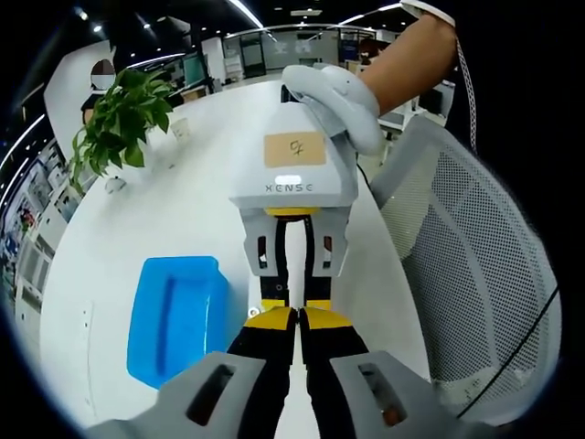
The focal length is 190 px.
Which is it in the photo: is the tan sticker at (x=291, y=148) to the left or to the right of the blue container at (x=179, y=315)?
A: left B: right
B
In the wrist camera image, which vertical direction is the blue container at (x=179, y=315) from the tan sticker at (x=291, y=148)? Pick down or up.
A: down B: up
A
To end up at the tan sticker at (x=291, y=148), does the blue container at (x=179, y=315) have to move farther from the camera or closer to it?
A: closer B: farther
A
